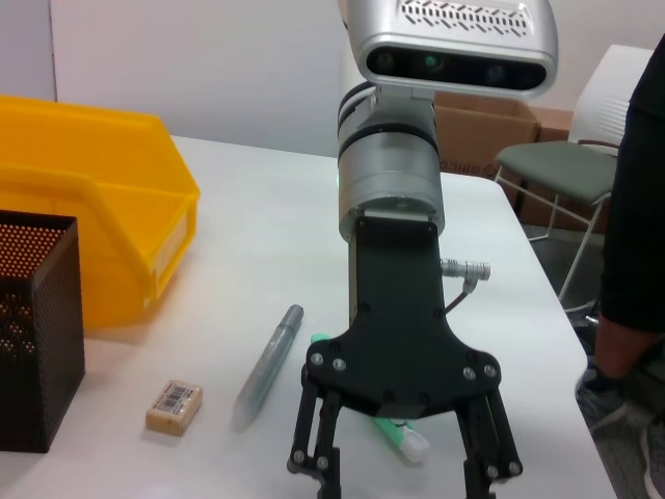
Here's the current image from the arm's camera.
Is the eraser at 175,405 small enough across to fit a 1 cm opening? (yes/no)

No

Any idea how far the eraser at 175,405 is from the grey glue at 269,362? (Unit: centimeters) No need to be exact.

7 cm

